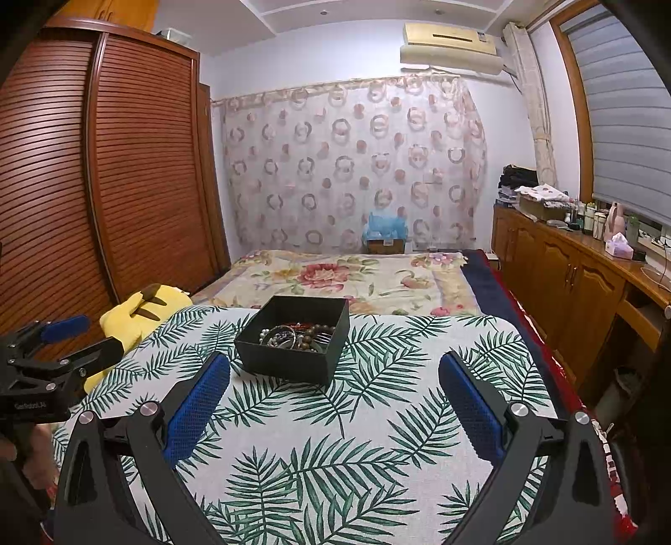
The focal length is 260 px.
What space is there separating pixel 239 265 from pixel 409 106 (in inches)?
70.87

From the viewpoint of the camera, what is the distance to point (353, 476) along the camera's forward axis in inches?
7.63

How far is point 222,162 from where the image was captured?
208.7 centimetres

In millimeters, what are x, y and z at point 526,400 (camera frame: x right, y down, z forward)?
(236, 145, 227)

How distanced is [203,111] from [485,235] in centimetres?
278.2

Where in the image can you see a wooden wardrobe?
[104, 168]

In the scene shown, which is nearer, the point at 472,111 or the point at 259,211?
the point at 472,111

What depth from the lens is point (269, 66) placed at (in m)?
1.68

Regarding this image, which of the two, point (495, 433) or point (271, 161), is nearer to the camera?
point (495, 433)

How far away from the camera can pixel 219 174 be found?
209.7 cm

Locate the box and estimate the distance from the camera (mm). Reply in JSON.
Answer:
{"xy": [293, 356], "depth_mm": 297}

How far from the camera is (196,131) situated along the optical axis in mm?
1123

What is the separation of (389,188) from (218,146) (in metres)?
1.62

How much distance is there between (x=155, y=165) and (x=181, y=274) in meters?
0.56

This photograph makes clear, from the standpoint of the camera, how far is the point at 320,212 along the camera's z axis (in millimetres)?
2191

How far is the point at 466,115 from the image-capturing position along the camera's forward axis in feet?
5.26

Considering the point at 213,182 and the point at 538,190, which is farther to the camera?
the point at 213,182

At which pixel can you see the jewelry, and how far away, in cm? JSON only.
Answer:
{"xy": [298, 335], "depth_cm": 37.7}

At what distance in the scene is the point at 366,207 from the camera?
2.12 meters

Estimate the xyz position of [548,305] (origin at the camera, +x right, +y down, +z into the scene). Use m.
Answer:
(1.283, 0.137, 1.150)
